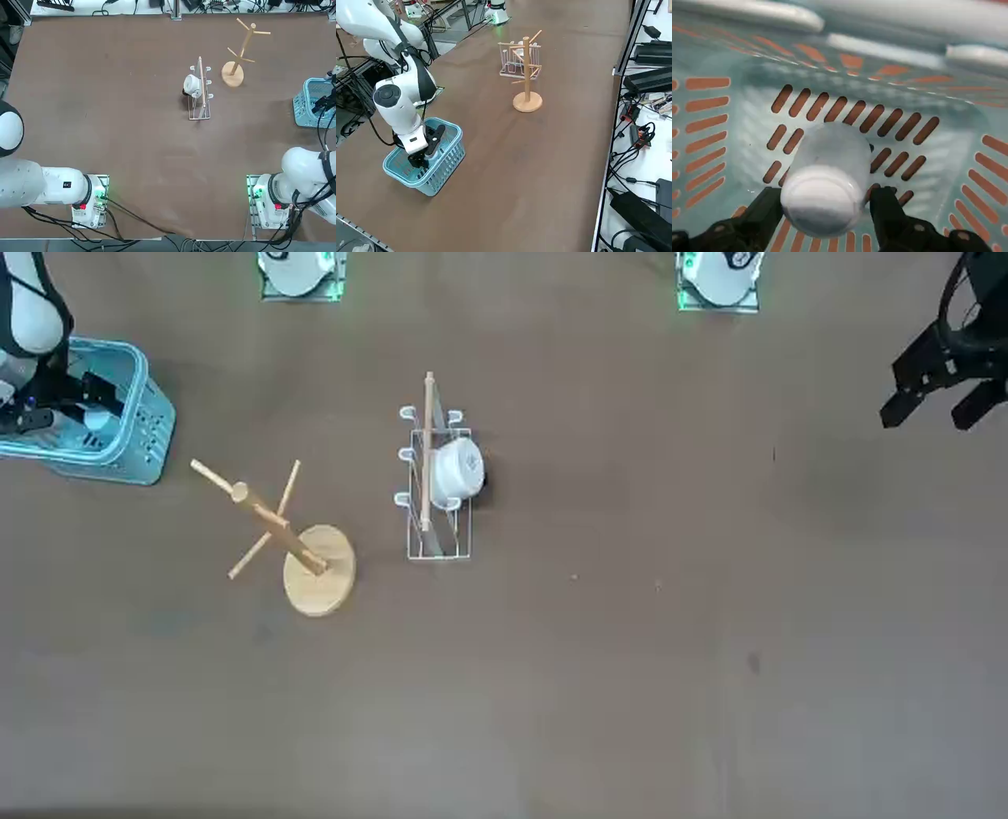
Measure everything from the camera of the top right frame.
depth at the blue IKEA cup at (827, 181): 11.5 centimeters
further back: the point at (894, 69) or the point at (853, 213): the point at (853, 213)
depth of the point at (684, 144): 15.0 centimeters
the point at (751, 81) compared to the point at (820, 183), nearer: the point at (820, 183)
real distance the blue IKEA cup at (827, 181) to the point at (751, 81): 13.7 centimeters
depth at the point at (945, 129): 19.6 centimeters
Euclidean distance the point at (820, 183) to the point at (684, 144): 11.2 centimeters
